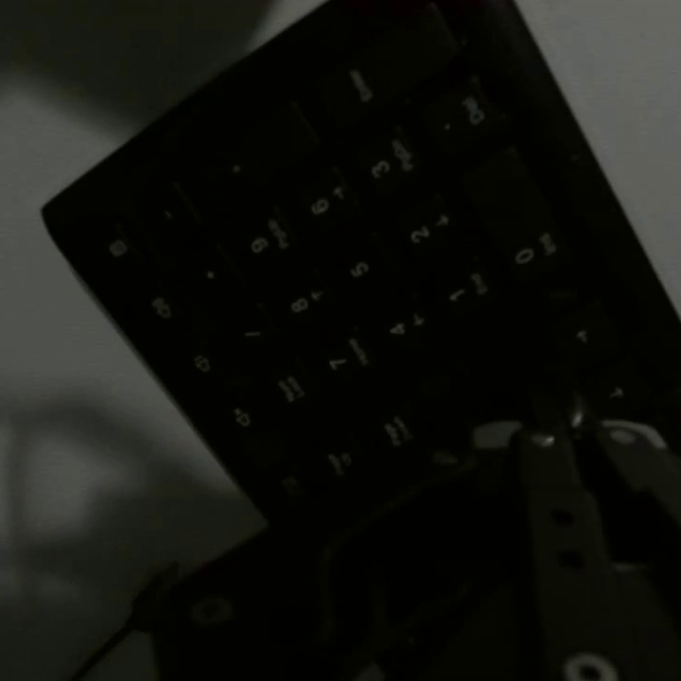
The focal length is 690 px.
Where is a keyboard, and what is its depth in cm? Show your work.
Pixel: (352, 249)
Endpoints: (177, 403), (605, 180)
Size in pixels = √((605 - 177)² + (403 - 180)²) = 483 px
Real size ≈ 13.4 cm
Depth = focal length · real size / size in pixels = 690 · 13.4 / 483 = 19.1 cm
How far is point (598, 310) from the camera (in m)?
0.182
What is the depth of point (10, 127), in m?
0.209
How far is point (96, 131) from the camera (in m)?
0.205
